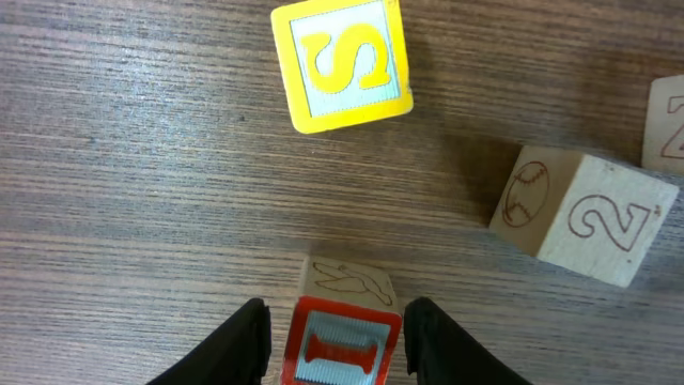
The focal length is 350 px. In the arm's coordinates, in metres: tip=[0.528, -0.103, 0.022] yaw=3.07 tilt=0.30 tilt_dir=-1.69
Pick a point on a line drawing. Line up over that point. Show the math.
Line drawing: at (594, 203)
Where the gripper would land: (339, 316)
Gap right in the picture ≈ 0.068 m
Gap up in the picture ≈ 0.032 m
Picture right, in the arm's axes = (cos(yaw), sin(yaw)) = (cos(3.07), sin(3.07)) = (-0.997, 0.072)
Picture up, in the arm's axes = (-sin(yaw), cos(yaw)) = (-0.072, -0.997)
Move = gap right × picture right + gap up × picture up = 0.068 × (-0.997, 0.072) + 0.032 × (-0.072, -0.997) = (-0.070, -0.027) m
Target = tip + move = (0.528, -0.103) + (-0.070, -0.027) = (0.458, -0.130) m
Length of the move = √((-0.070)² + (-0.027)²) = 0.075 m
Lined up already (within 0.02 m)? 0.075 ≥ 0.02, so no
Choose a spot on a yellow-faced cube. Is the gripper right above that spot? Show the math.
Yellow-faced cube: at (340, 44)
Where the gripper would land: (339, 316)
Gap right in the picture ≈ 0.000 m
Gap up in the picture ≈ 0.070 m
Picture right, in the arm's axes = (cos(yaw), sin(yaw)) = (cos(3.07), sin(3.07)) = (-0.997, 0.072)
Picture up, in the arm's axes = (-sin(yaw), cos(yaw)) = (-0.072, -0.997)
Move = gap right × picture right + gap up × picture up = 0.000 × (-0.997, 0.072) + 0.070 × (-0.072, -0.997) = (-0.005, -0.070) m
Target = tip + move = (0.528, -0.103) + (-0.005, -0.070) = (0.523, -0.173) m
Length of the move = √((-0.005)² + (-0.070)²) = 0.070 m
Lined up (within 0.02 m)? 0.070 ≥ 0.02, so no
